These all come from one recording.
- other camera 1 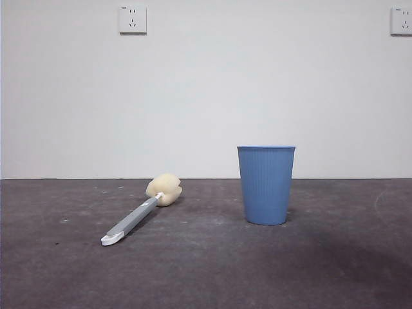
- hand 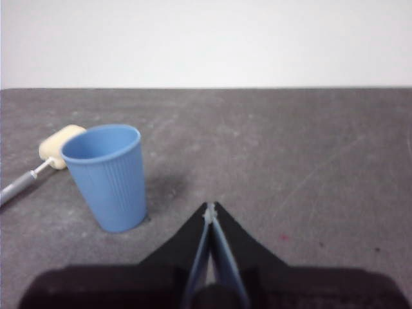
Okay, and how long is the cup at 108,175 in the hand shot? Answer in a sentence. Judging from the image, the cup at 108,175 in the hand shot is about 11.9cm long.
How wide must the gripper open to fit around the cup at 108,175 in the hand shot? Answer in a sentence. To grasp the cup at 108,175 in the hand shot, the gripper must open about 6.5cm.
